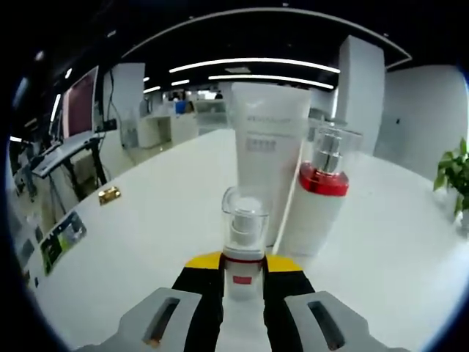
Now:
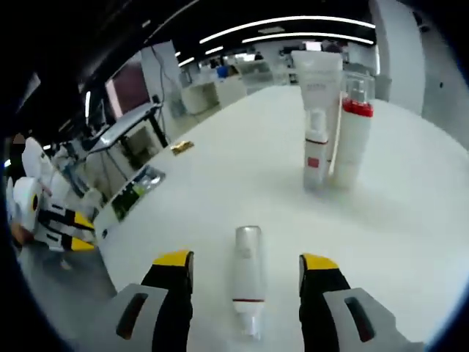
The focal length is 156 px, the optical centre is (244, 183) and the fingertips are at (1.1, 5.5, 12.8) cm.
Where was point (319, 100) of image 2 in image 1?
[265, 166]
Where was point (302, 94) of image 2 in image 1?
[237, 153]
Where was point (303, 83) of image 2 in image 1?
[242, 136]
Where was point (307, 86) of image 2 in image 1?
[247, 141]
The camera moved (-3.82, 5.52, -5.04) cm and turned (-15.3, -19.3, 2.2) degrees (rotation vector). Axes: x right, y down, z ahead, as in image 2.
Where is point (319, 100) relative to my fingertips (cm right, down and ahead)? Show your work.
Same point in image 1: (265, 166)
Lens distortion: too large to triangulate
Estimated depth ≈ 15.0 cm
Right of the camera ≈ 9.0 cm
Down from the camera ≈ -9.9 cm
From the fingertips = (right, down, depth) - fingertips = (9.0, -9.9, 15.0) - (1.1, 5.5, 12.8) = (7.9, -15.4, 2.2) cm
If I closed now, would that point be between the fingertips? no
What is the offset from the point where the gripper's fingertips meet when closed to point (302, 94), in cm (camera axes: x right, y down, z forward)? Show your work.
Same point in image 1: (237, 153)
Lens distortion: too large to triangulate
Estimated depth ≈ 15.9 cm
Right of the camera ≈ 7.1 cm
Down from the camera ≈ -11.0 cm
From the fingertips = (right, down, depth) - fingertips = (7.1, -11.0, 15.9) - (1.1, 5.5, 12.8) = (6.0, -16.5, 3.1) cm
If I closed now, would that point be between the fingertips? no
